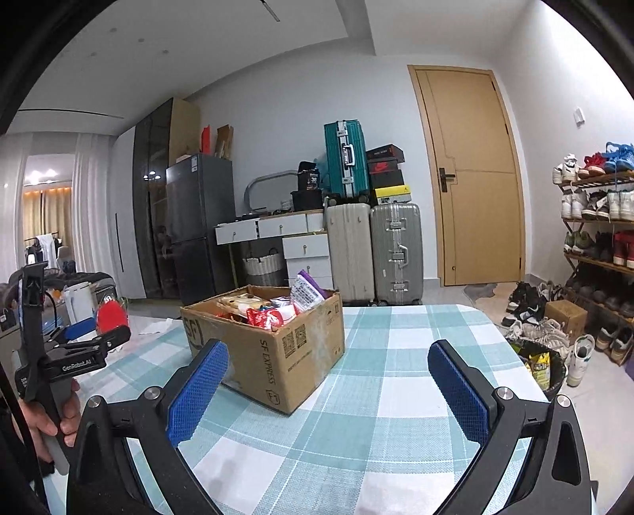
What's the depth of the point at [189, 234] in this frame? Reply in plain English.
The camera is separated from the point at [189, 234] by 229.4 centimeters.
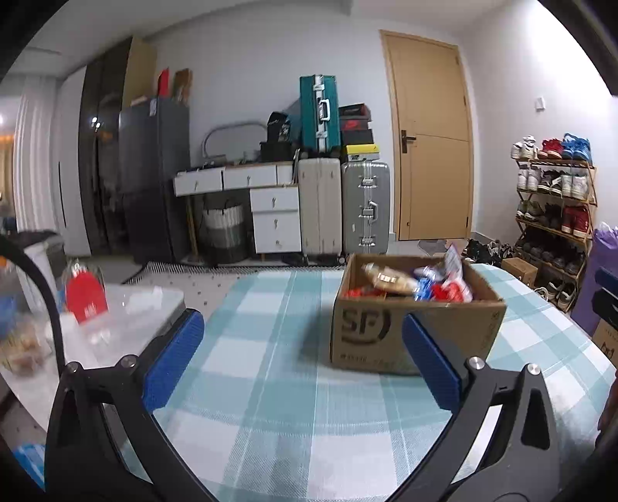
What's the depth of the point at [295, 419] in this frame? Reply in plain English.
The camera is separated from the point at [295, 419] by 22.9 centimeters.
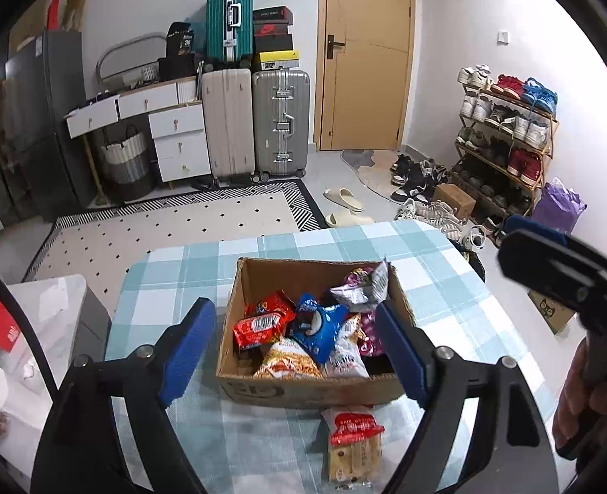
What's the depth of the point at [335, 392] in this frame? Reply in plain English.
The camera is separated from the point at [335, 392] by 24.3 centimeters.
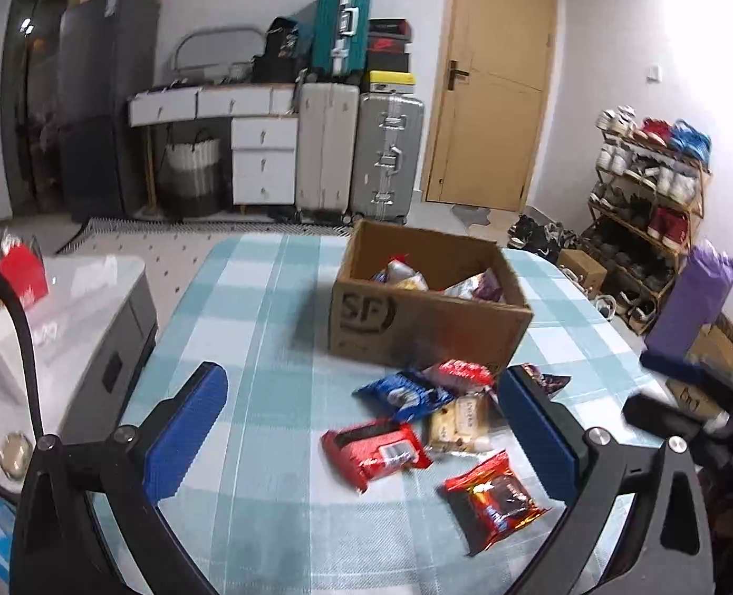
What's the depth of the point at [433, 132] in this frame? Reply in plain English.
The camera is separated from the point at [433, 132] by 283.4 centimeters.
